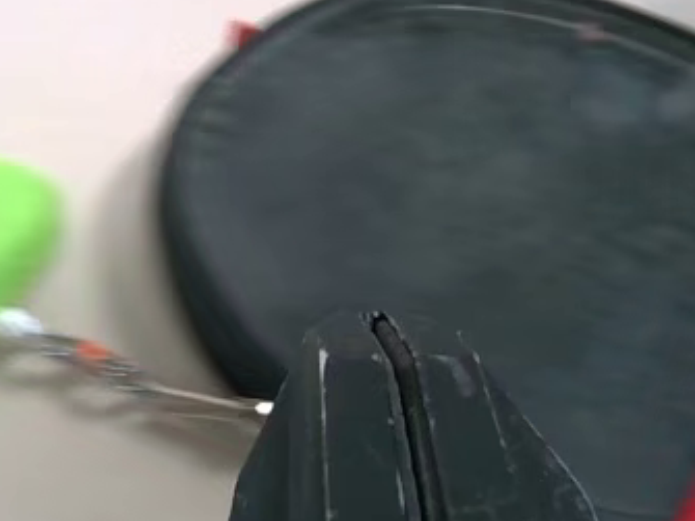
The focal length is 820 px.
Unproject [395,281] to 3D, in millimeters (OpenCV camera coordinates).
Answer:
(10, 4, 173)

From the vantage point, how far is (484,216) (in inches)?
7.49

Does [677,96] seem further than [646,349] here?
Yes

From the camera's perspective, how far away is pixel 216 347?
163mm

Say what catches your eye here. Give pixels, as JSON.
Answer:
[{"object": "chain", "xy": [129, 374]}]

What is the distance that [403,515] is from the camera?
0.062 meters

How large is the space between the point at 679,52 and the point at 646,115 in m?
0.030

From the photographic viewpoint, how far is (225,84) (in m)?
0.206

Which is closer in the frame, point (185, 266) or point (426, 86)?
point (185, 266)

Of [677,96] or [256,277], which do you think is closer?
[256,277]

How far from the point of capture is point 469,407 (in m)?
0.073

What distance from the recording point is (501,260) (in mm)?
181

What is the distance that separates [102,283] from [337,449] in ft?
0.445

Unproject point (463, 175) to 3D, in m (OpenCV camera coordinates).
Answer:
(0.028, -0.020, 0.200)

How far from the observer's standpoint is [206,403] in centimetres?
16.1

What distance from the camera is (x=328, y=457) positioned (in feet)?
0.215
